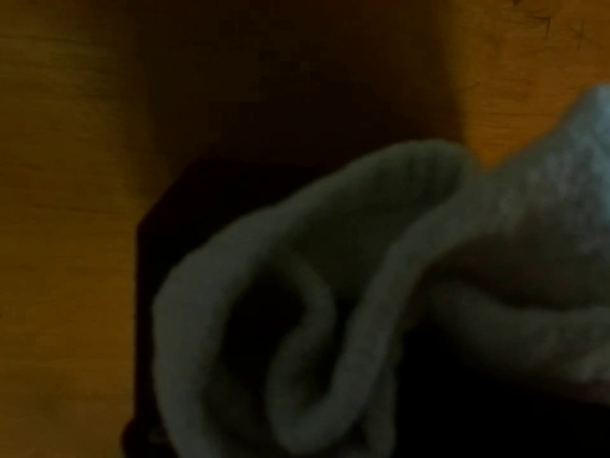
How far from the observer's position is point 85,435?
0.24 m

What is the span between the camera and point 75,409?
23.7 centimetres

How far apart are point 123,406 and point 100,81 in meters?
0.16

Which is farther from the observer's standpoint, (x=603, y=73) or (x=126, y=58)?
(x=603, y=73)

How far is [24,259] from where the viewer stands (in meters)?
0.21

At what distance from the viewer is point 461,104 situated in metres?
0.22

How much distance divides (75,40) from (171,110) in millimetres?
47

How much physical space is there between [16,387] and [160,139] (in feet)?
0.47

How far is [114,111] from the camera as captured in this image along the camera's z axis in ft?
0.67

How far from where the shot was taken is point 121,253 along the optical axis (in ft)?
0.72

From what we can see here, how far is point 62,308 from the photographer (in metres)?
0.22

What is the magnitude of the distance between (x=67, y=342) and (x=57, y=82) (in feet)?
0.40

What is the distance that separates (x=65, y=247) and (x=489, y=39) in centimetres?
22.0

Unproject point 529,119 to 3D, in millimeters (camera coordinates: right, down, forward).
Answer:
(110, -54, 230)

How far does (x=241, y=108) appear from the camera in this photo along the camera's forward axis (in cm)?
21.1

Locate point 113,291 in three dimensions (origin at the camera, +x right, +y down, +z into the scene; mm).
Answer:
(-92, 30, 224)

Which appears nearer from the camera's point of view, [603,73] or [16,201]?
[16,201]

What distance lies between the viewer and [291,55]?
0.682 ft

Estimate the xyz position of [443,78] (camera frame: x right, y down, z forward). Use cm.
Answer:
(6.5, -7.1, 21.9)

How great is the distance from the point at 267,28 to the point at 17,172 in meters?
0.13
